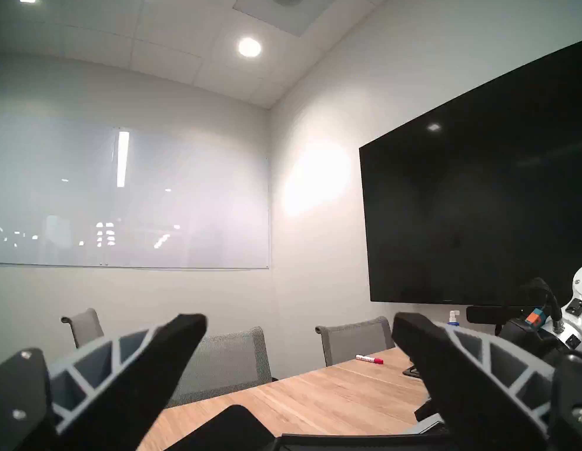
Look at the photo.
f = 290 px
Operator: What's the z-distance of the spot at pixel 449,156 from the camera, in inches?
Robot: 50
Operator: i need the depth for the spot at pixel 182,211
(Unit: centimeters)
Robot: 257
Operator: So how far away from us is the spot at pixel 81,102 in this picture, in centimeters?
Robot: 226
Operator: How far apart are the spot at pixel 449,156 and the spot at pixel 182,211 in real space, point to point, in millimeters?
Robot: 2159
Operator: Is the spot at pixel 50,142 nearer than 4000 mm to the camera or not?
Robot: Yes
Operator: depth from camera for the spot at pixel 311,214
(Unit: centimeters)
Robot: 242
